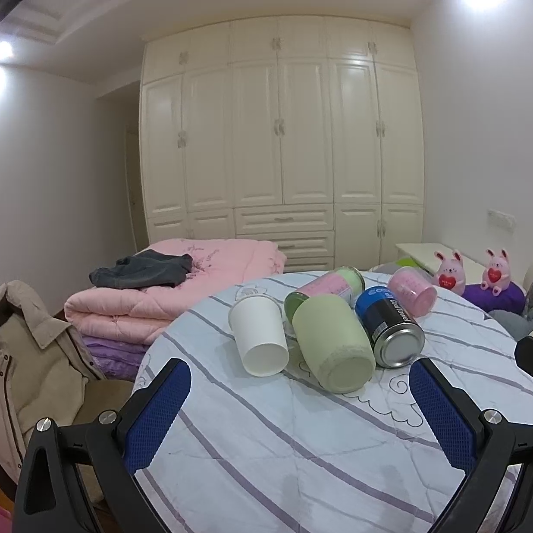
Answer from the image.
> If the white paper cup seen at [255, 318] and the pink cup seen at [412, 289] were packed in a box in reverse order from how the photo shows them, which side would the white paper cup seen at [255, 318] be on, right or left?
right
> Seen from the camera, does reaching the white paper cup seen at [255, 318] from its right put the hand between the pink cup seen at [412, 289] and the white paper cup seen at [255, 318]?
yes
